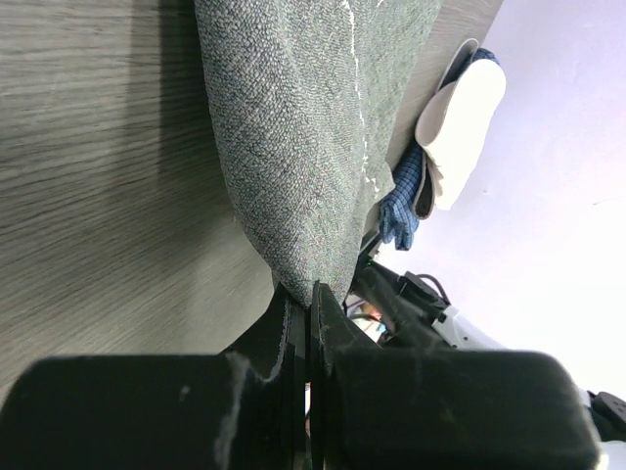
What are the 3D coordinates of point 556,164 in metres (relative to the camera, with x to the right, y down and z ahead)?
(0.432, -0.130, 0.679)

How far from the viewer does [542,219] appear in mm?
723

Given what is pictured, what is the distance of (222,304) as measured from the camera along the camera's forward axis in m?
0.215

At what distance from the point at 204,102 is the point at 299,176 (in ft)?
0.123

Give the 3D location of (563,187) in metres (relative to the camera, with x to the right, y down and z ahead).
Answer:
(0.451, -0.090, 0.687)

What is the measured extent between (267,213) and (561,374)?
10.0cm

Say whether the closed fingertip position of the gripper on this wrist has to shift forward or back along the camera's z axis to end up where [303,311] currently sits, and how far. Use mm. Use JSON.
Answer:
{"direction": "back", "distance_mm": 44}

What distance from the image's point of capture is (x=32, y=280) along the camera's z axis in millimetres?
96

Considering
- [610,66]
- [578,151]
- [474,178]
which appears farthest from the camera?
[474,178]

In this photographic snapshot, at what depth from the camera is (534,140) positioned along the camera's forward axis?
68.0 centimetres

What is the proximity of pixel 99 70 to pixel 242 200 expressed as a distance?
0.176ft

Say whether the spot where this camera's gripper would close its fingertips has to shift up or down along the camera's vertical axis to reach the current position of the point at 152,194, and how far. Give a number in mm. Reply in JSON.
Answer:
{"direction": "up", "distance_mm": 32}

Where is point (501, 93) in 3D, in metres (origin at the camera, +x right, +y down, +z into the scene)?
(0.272, -0.208, 0.552)

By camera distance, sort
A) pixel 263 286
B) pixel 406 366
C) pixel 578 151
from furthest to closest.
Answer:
pixel 578 151
pixel 263 286
pixel 406 366

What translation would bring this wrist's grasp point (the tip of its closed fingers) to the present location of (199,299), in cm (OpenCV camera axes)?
(-5.2, 1.2, 3.7)

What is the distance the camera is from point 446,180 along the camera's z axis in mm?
496

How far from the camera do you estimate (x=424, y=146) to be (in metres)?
0.426

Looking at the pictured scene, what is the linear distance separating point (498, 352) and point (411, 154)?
1.556ft

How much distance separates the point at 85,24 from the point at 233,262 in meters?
0.135

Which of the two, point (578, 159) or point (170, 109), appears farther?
point (578, 159)

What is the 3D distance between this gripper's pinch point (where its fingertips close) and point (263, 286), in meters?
0.120

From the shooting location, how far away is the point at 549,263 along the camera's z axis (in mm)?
743

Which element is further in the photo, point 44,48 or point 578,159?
point 578,159

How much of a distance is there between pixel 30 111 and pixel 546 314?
2.948 ft

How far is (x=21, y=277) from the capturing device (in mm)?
93

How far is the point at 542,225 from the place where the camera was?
2.382ft

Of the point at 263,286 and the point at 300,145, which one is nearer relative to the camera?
the point at 300,145
